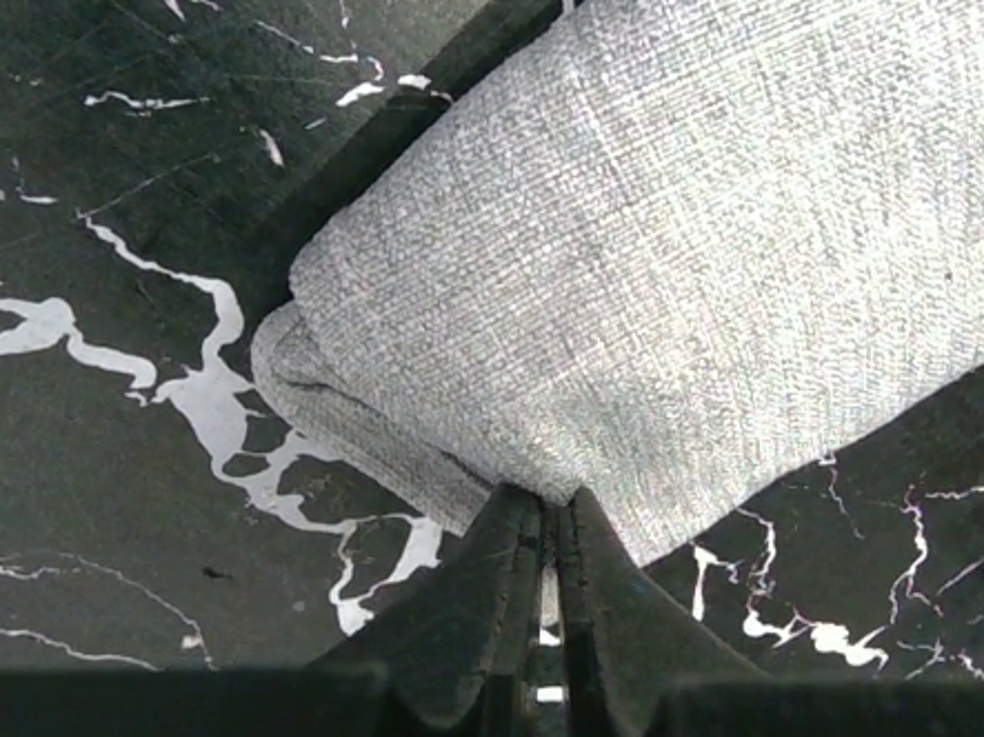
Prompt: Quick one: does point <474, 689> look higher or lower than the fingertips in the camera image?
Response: Point <474, 689> is lower in the camera image.

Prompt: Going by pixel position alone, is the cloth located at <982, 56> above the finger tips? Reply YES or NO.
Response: YES.

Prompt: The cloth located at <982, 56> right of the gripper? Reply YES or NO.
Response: YES

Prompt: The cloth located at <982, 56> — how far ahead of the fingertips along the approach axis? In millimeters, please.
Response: Along where the gripper points, the separation between its tips and the cloth located at <982, 56> is 20 mm.

